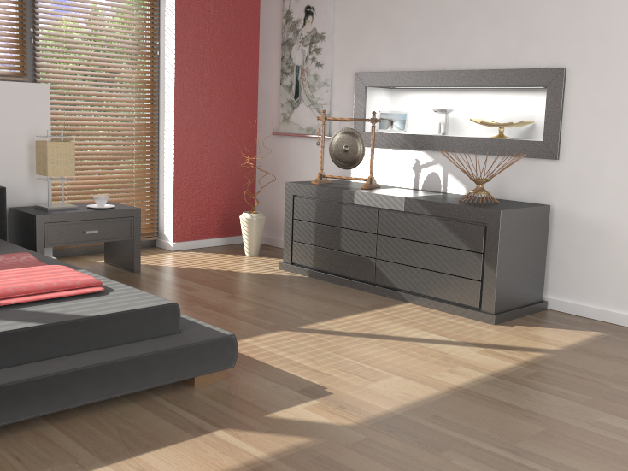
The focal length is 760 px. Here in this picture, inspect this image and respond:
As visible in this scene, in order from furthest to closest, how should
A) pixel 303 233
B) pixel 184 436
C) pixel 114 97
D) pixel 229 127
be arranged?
pixel 229 127, pixel 114 97, pixel 303 233, pixel 184 436

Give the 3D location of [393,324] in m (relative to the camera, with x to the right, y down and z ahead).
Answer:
(0.41, 0.46, 3.94)

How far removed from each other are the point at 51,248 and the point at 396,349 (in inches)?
104

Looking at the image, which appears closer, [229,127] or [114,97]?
[114,97]

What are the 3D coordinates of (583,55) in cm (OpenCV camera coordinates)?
(147, -98, 412)

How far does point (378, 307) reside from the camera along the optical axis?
4285mm

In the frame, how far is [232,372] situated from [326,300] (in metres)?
1.35

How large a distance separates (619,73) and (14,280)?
3142mm

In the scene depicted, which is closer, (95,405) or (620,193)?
(95,405)

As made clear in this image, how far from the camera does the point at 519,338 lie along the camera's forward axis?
376 cm

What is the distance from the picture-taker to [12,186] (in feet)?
15.7

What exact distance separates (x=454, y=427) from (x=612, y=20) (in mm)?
2499

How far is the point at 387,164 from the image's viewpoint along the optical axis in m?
5.21

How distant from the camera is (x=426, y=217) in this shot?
429cm

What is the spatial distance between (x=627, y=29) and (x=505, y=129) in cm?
104

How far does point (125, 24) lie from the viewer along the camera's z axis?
552cm

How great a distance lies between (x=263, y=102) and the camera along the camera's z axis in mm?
6111

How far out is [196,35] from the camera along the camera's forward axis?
18.6 feet

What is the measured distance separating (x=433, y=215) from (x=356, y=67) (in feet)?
5.11

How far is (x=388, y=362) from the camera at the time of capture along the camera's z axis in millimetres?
3321

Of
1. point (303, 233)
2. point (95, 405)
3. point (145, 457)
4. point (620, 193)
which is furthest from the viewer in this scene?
point (303, 233)

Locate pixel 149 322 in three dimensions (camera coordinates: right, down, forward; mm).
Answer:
(-628, 334, 2908)

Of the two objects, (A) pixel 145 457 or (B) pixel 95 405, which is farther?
(B) pixel 95 405
